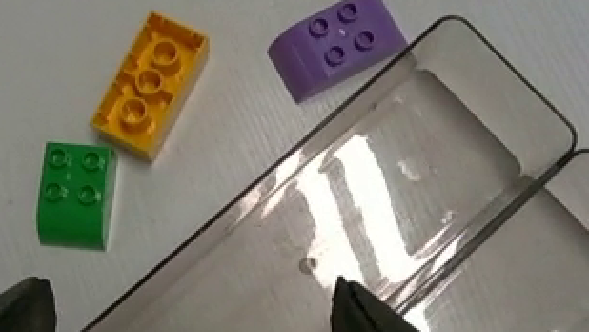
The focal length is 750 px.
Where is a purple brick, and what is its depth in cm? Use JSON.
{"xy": [351, 33], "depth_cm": 36.0}
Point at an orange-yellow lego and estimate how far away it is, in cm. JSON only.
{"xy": [140, 107], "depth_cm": 36.2}
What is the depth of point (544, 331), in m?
0.355
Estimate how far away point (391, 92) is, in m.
0.375
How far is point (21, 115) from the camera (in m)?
0.378
